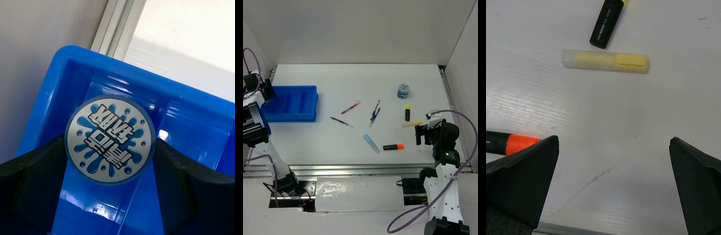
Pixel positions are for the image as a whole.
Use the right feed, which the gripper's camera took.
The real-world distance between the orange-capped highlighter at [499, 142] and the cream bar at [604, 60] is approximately 0.168 meters.
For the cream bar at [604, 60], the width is 0.026 meters.
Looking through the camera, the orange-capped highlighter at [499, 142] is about 0.232 meters away.
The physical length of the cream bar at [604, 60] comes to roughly 0.121 meters.
